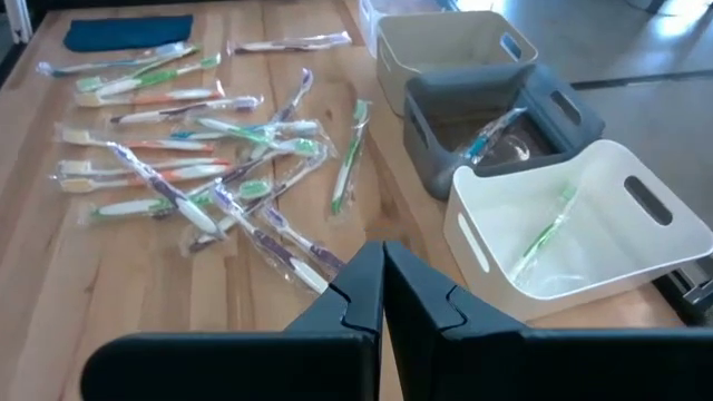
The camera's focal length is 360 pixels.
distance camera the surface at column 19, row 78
524 millimetres.
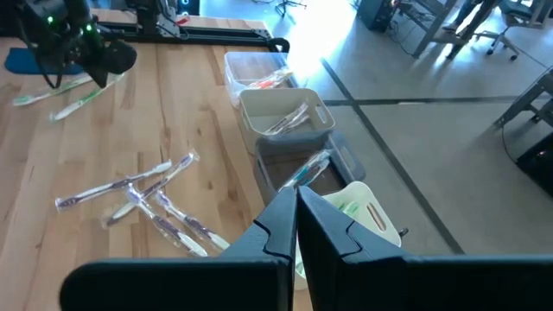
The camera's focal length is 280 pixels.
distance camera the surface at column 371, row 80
2647 millimetres.
